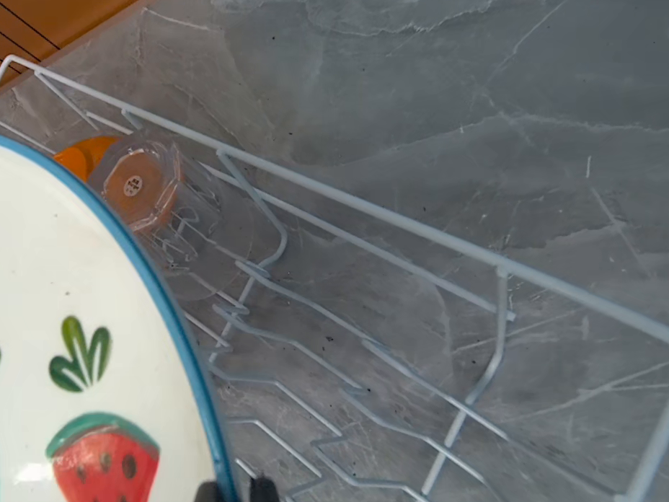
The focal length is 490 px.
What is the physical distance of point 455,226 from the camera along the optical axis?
318 mm

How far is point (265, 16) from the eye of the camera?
412 mm

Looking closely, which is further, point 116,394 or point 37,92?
point 37,92

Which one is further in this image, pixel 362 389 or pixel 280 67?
pixel 280 67

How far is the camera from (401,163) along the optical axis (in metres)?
0.339

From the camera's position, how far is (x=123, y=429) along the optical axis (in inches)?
4.27

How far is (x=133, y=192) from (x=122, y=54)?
0.276 metres

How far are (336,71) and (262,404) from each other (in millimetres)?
235

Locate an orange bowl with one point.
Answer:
(81, 153)

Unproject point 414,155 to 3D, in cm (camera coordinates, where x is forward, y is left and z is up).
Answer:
(33.6, -4.9, 6.0)

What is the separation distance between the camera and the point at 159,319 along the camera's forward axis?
0.339 ft

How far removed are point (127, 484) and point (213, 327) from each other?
0.823 feet

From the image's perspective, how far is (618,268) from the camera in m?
0.286

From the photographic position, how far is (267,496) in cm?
8.8

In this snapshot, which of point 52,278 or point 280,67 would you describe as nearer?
point 52,278

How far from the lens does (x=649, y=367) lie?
27.3 centimetres

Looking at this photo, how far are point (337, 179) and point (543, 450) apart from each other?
0.190m

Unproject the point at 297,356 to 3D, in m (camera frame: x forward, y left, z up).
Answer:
(0.329, 0.028, -0.066)
